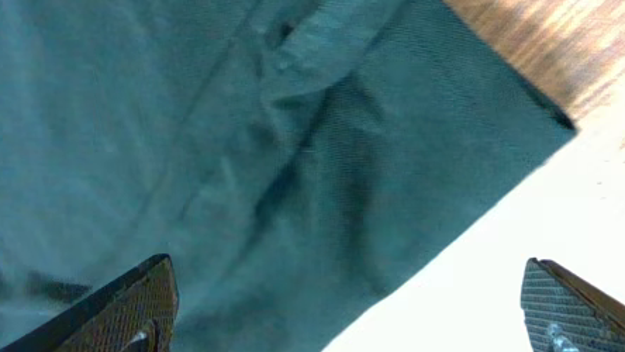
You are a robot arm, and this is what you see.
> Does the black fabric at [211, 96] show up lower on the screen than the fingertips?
no
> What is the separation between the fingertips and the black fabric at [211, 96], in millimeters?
126
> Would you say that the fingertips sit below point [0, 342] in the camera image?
no
